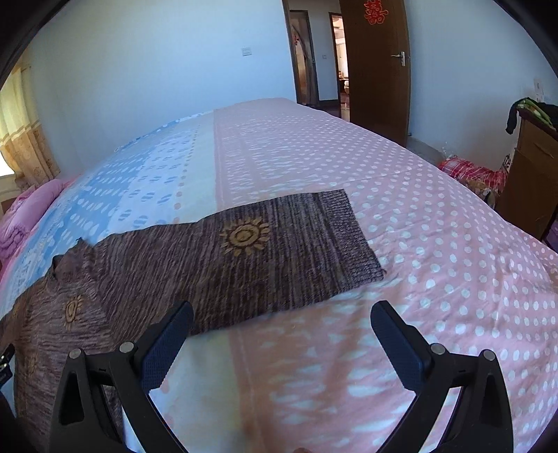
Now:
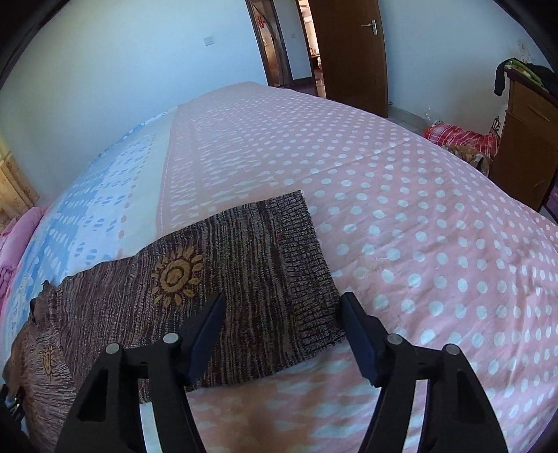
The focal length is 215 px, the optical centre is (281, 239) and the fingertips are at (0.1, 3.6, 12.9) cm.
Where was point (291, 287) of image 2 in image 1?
[340, 245]
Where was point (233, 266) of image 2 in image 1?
[296, 231]
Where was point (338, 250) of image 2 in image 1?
[370, 229]
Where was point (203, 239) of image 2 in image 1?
[268, 213]
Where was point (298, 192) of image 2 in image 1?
[342, 190]
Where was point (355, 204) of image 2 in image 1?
[381, 203]
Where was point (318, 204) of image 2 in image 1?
[355, 200]
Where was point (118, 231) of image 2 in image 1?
[173, 203]
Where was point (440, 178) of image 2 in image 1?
[442, 194]
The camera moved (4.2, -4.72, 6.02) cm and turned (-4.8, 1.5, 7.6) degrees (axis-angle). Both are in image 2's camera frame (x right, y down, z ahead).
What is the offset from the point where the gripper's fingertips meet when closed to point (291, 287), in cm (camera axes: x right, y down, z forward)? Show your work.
In image 1: (340, 245)
Lens distortion: small
Corrected for the turn = (340, 245) rotated by (4.8, -1.5, -7.6) degrees = (333, 220)
Parallax in y = 220 − 287 = -67 px
Pixels from centre = 220 − 239 = -19 px
Depth = (focal length × move down − pixels from centre × move ahead) / parallax = (215 × (-4.72) − (-19) × 6.02) / (-67) = (-1014.8 − (-114.38)) / (-67) = -900.42 / (-67) = 13.4 cm
Right of the camera = (x − centre x) × depth / focal length = (291 − 281) × 13.4 / 215 = 0.6 cm
Down from the camera = (y − centre y) × depth / focal length = (287 − 239) × 13.4 / 215 = 3.0 cm
From the fingertips = (right, down, depth) − fingertips = (0.6, 3.0, 13.4) − (0.1, 3.6, 12.9) = (0.5, -0.6, 0.5) cm
If I closed now, would that point be between the fingertips? maybe
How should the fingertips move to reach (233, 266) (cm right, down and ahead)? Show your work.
In image 1: (296, 231)
Lens distortion: small
Corrected for the turn = (296, 231) rotated by (4.8, -1.5, -7.6) degrees = (288, 211)
Parallax in x = 288 − 233 = 55 px
Pixels from centre = 288 − 281 = 7 px
Depth = (focal length × move right − pixels from centre × move ahead) / parallax = (215 × 4.2 − 7 × 6.02) / 55 = (903 − 42.14) / 55 = 860.86 / 55 = 15.7 cm
Right of the camera = (x − centre x) × depth / focal length = (233 − 281) × 15.7 / 215 = -3.5 cm
Down from the camera = (y − centre y) × depth / focal length = (266 − 239) × 15.7 / 215 = 2.0 cm
From the fingertips = (right, down, depth) − fingertips = (-3.5, 2.0, 15.7) − (0.1, 3.6, 12.9) = (-3.6, -1.6, 2.8) cm
If I closed now, would that point be between the fingertips? no
